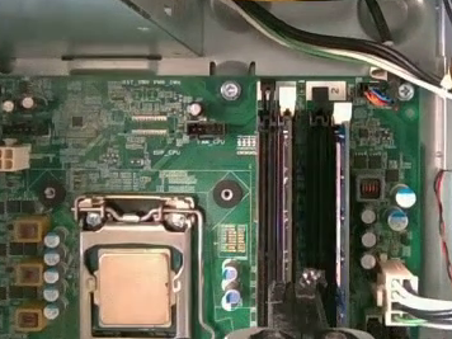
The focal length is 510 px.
The bare processor socket seen at 132,283 measures 31 mm across.
Along the camera's viewing axis, the bare processor socket seen at 132,283 is 205 mm out.
